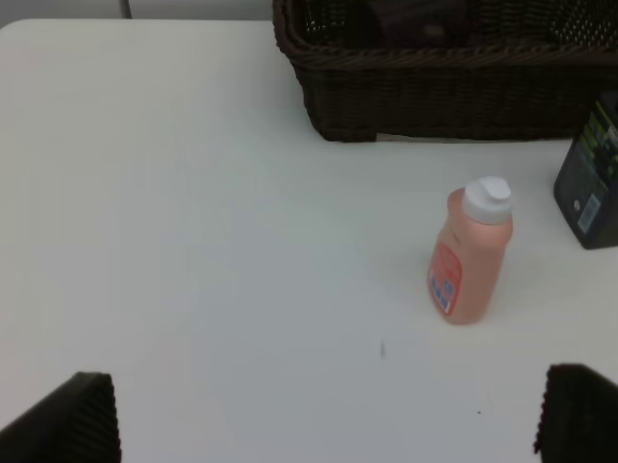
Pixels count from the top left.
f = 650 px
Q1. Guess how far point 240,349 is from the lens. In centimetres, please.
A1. 43 cm

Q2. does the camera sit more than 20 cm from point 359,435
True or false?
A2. true

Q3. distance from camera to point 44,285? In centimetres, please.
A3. 46 cm

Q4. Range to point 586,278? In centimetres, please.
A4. 47 cm

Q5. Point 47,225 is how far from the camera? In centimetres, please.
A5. 49 cm

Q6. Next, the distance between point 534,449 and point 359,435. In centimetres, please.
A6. 10 cm

